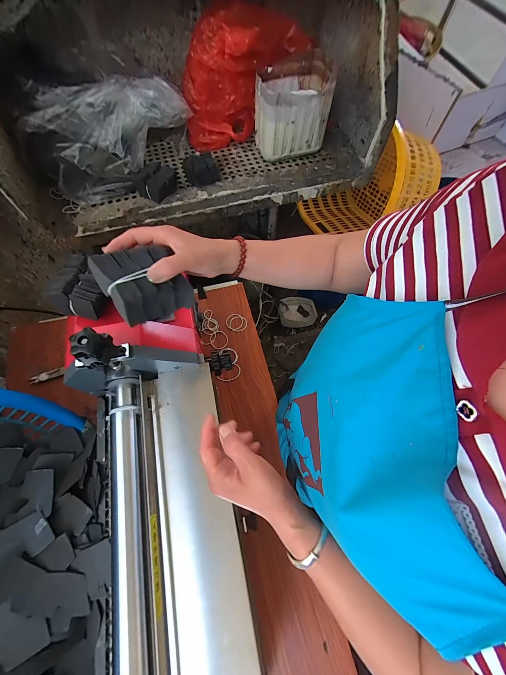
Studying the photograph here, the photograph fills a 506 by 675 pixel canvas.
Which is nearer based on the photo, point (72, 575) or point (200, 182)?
point (72, 575)

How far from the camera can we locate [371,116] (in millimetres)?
713

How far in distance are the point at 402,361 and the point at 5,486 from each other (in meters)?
0.591

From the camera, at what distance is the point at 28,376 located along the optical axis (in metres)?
0.608

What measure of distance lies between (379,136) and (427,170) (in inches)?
14.78

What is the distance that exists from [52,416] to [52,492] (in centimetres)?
11.7

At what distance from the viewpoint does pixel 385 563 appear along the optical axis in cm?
18.4

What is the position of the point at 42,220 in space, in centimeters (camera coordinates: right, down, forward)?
(-56.5, -31.3, 69.4)

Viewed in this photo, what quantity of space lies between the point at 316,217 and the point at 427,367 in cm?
124.0

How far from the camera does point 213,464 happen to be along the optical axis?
0.959 feet

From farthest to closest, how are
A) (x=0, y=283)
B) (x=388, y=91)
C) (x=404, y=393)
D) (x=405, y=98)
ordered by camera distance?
1. (x=405, y=98)
2. (x=0, y=283)
3. (x=388, y=91)
4. (x=404, y=393)

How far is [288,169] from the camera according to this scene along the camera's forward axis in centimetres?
80.1

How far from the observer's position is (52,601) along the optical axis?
14.13 inches

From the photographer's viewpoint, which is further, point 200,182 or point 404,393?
point 200,182

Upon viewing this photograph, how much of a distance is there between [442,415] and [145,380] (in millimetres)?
393

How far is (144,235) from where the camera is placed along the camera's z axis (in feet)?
1.050

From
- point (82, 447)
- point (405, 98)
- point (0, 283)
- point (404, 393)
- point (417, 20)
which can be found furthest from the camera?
point (417, 20)

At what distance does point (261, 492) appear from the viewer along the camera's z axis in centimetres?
26.5

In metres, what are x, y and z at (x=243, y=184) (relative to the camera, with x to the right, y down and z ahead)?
(-0.029, -0.454, 0.767)

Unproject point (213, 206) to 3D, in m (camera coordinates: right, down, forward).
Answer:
(-0.111, -0.373, 0.735)

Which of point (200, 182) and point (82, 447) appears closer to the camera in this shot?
point (82, 447)

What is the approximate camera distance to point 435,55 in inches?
61.55

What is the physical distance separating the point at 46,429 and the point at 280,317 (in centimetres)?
110.0
